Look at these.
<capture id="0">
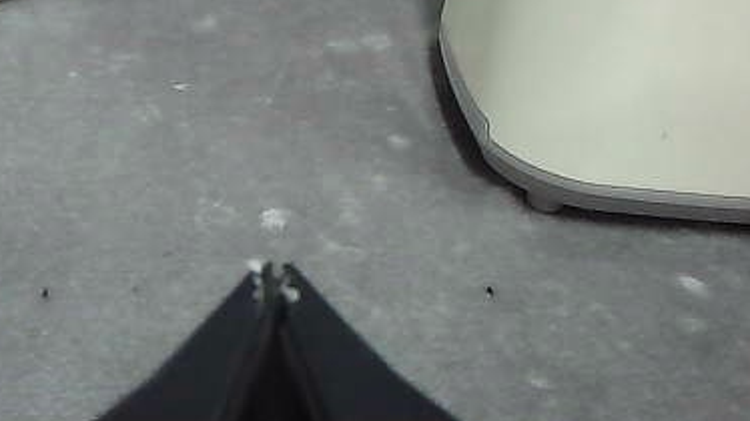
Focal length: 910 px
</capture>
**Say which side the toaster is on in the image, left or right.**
Right

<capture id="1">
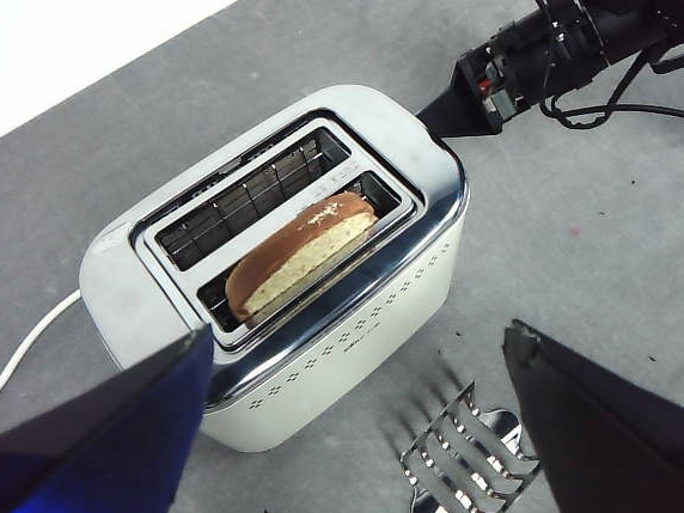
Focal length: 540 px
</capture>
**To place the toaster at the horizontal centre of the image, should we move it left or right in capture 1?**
Right

